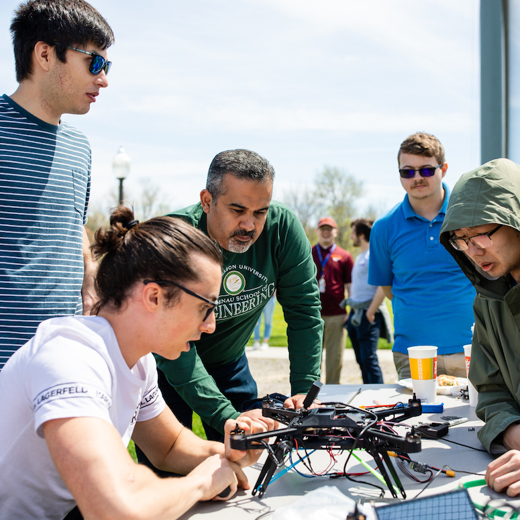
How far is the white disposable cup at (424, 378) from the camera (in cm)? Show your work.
Edges: (423, 345), (423, 404)
Real span parallel to the image plane ≈ 26.7 cm
Span in pixels = 404 - 345 = 59 px
Focal length ≈ 530 px
Depth = focal length * real span / span in pixels = 530 * 26.7 / 59 = 239.8 cm
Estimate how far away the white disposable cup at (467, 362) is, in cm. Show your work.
Edges: (467, 344), (467, 378)
Real span parallel to the image plane ≈ 16.1 cm
Span in pixels = 378 - 344 = 34 px
Depth = focal length * real span / span in pixels = 530 * 16.1 / 34 = 251.0 cm
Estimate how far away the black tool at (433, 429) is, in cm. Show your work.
Edges: (414, 428), (448, 431)
Real span parallel to the image plane ≈ 12.2 cm
Span in pixels = sqrt((448 - 414)^2 + (431 - 428)^2) = 34 px
Depth = focal length * real span / span in pixels = 530 * 12.2 / 34 = 190.2 cm
